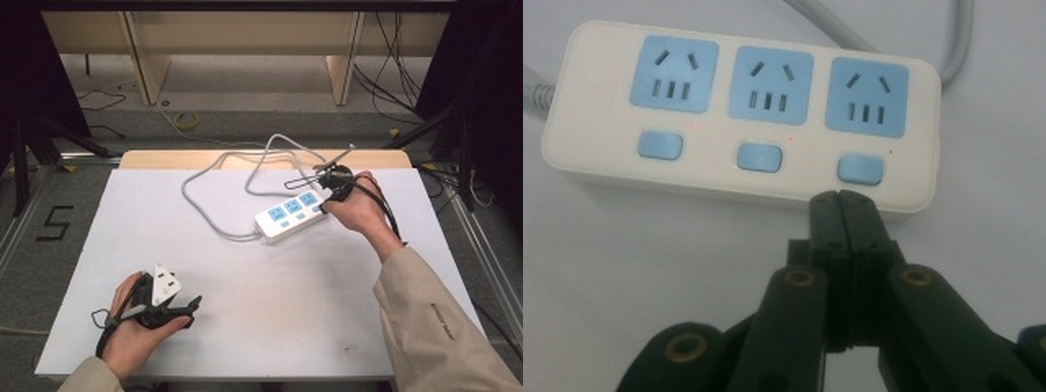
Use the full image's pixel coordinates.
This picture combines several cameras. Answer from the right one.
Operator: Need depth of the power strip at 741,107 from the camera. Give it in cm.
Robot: approximately 15.4 centimeters
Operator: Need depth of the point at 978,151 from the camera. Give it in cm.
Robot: approximately 17.9 centimeters
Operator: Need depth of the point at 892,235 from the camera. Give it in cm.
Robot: approximately 17.3 centimeters
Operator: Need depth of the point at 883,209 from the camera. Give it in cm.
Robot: approximately 14.8 centimeters
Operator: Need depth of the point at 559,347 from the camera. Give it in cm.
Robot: approximately 17.1 centimeters
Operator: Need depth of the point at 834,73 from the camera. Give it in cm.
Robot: approximately 15.5 centimeters
